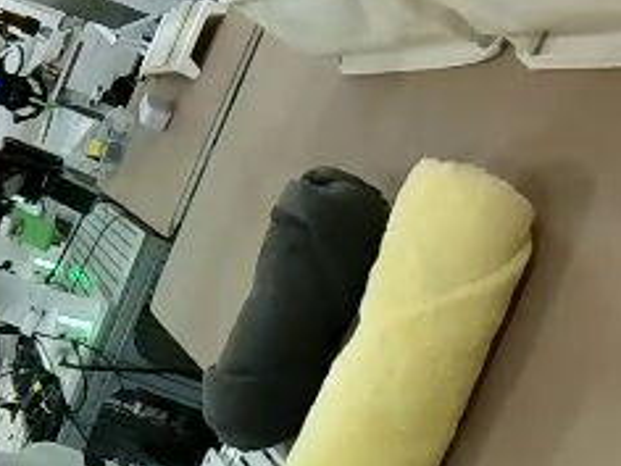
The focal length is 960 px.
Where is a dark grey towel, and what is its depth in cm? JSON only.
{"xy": [322, 238], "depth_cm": 63.6}
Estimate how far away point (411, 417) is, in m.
0.489
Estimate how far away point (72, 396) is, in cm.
214.0
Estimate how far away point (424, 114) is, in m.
0.677
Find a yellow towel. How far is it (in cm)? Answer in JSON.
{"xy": [380, 427], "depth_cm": 49.2}
